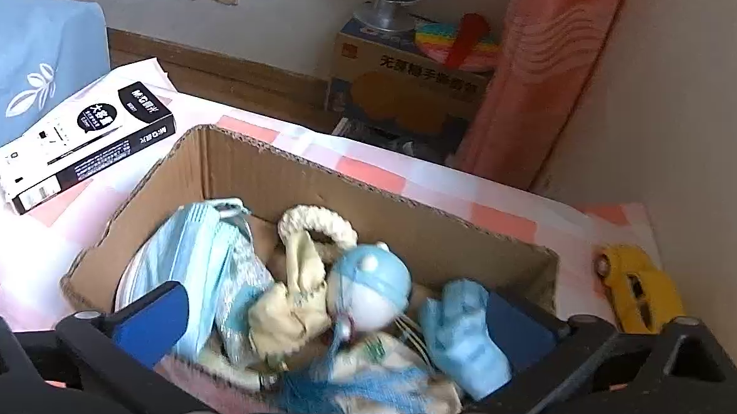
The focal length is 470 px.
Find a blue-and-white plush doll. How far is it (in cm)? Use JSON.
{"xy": [371, 290], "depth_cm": 23.9}
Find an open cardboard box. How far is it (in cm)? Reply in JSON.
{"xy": [230, 165], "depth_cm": 29.0}
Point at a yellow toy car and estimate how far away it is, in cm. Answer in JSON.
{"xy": [638, 290], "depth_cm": 28.2}
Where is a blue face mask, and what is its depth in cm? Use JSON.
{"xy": [199, 253], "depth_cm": 22.4}
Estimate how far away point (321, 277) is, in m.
0.255
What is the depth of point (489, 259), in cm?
25.9
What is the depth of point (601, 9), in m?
0.600
